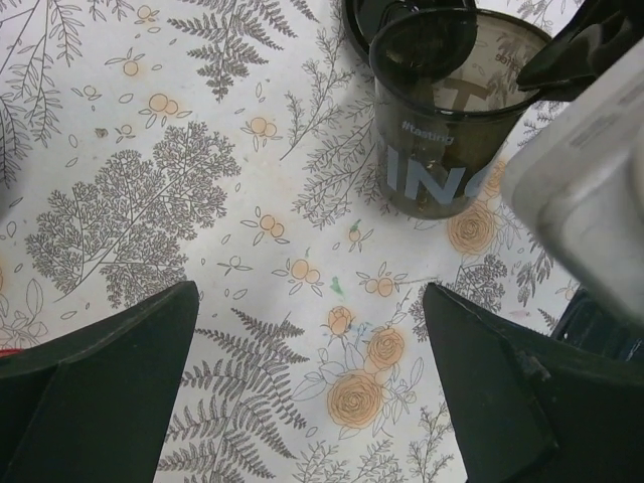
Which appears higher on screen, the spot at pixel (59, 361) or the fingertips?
The fingertips

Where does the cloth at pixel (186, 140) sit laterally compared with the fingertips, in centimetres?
Left by 7.6 cm

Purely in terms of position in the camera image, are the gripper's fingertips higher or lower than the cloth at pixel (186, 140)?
Lower

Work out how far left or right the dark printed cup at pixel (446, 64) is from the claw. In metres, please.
Right by 0.072 m

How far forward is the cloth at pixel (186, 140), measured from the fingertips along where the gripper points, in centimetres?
11.8 cm

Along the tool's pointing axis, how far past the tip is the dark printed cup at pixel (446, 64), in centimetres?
12.8 cm

